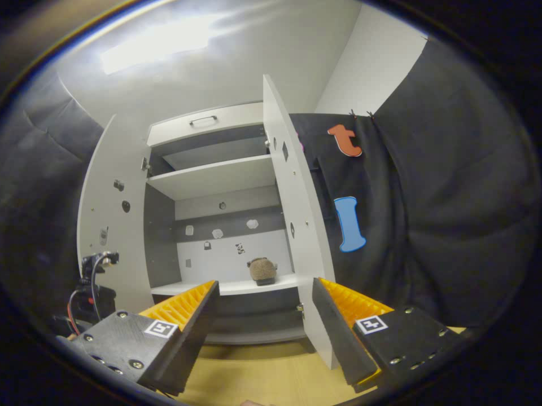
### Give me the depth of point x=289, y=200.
41.1 centimetres.

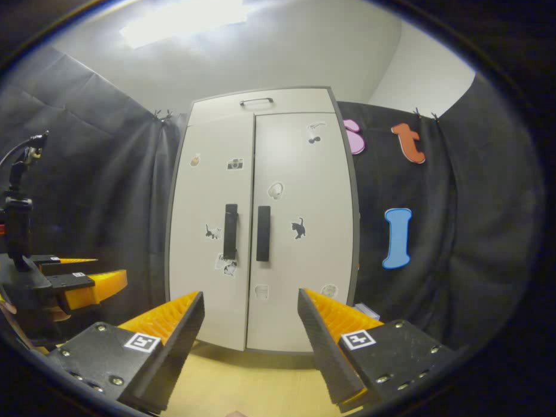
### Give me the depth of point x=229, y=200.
49.7 centimetres.

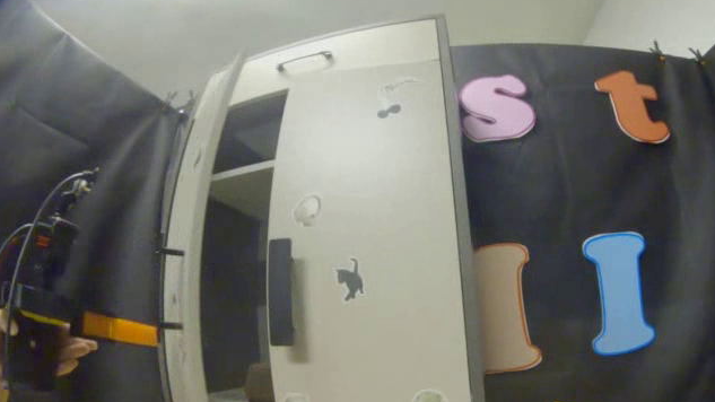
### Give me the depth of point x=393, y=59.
63.1 centimetres.

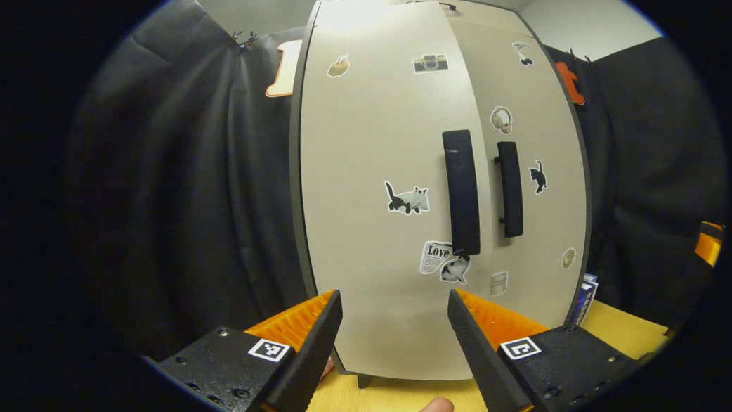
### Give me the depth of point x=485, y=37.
26.1 centimetres.

